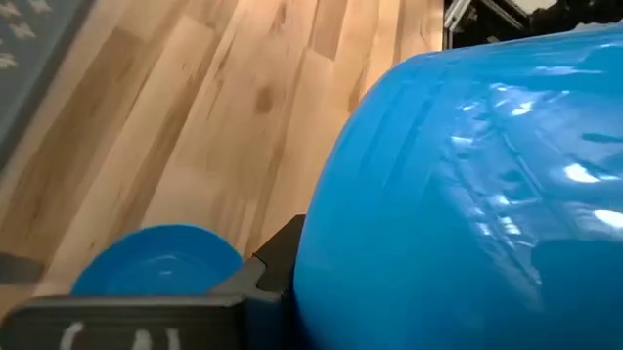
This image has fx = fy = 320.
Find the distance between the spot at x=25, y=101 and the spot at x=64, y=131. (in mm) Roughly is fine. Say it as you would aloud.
One hundred forty-four millimetres.

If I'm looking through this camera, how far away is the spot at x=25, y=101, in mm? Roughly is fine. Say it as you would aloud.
One hundred twenty-nine millimetres.

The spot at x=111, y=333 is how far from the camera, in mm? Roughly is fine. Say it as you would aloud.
Thirty-five millimetres.

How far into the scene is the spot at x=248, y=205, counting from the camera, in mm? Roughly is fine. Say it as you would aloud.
Three hundred millimetres.

